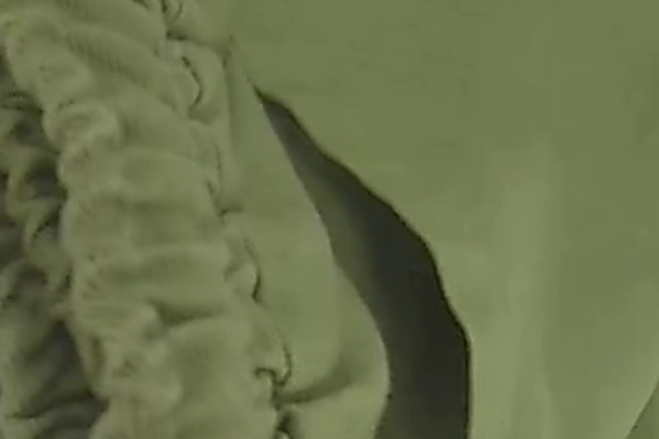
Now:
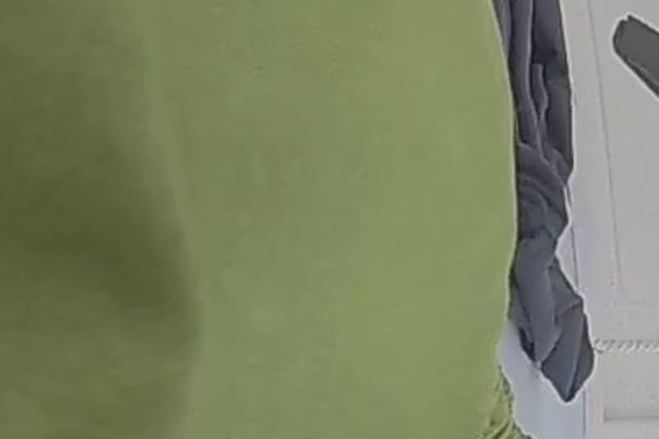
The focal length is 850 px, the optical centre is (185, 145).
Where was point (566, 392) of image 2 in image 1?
out of view
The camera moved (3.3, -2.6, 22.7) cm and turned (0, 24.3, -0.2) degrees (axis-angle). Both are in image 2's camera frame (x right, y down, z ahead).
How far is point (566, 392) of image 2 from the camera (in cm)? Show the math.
Same point in image 1: out of view, so can't triangulate
Estimated depth ~ 50.0 cm
